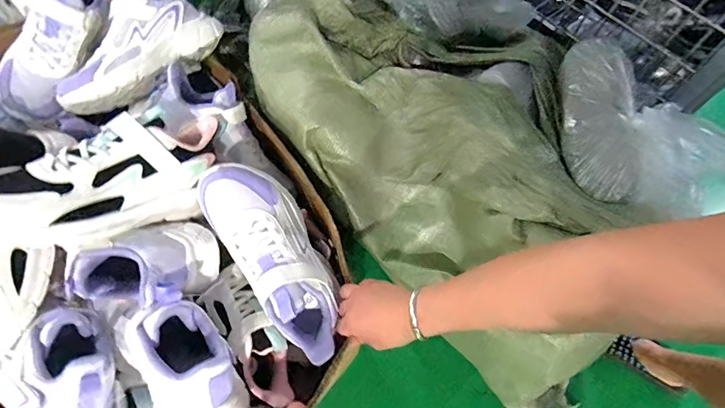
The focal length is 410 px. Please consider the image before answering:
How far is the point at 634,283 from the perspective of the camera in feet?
0.840

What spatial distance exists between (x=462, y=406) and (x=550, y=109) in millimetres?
716

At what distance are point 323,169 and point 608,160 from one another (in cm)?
37.0

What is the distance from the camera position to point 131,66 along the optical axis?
519mm

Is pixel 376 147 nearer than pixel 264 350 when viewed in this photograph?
No

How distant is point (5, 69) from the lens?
52.3 cm

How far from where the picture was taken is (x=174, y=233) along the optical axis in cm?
47.4

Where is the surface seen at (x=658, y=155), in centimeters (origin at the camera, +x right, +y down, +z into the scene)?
(33.5, -5.5, 46.5)

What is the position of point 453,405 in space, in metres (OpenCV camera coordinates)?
(0.209, 0.463, 0.944)

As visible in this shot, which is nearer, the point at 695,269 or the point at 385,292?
the point at 695,269

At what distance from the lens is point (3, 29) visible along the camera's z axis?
0.688 m

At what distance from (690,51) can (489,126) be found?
1.272ft

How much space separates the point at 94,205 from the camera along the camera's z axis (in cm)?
42.7

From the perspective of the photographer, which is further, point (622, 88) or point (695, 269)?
point (622, 88)

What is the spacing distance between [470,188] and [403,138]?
0.138 metres

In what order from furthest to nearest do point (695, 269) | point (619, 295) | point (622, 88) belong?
point (622, 88)
point (619, 295)
point (695, 269)

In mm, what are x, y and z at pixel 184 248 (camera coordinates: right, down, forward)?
(-199, 50, 459)

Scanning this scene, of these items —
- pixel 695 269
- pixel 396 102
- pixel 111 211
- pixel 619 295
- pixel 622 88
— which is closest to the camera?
pixel 695 269

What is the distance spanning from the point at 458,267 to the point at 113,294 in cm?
46.0

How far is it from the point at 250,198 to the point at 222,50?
0.685 meters

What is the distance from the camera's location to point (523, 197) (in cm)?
48.2

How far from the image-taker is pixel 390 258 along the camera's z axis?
621 mm

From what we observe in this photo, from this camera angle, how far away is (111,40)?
21.15 inches
